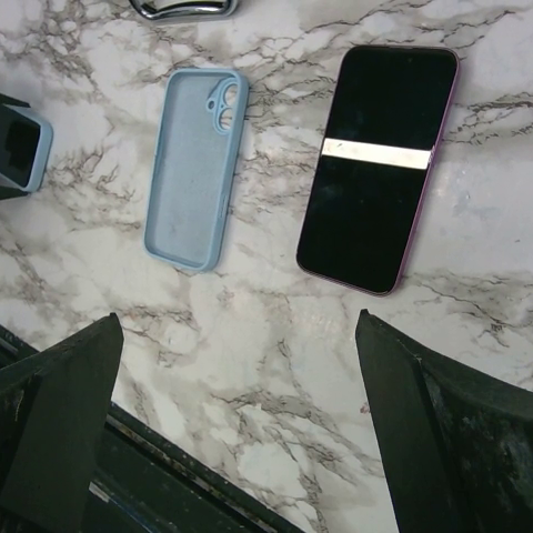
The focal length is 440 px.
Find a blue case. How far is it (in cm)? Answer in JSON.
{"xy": [202, 117], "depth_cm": 33.6}
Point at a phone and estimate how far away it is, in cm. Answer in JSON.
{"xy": [394, 89], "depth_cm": 25.4}
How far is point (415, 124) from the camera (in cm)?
24.9
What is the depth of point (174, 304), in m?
0.365
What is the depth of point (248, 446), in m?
0.334
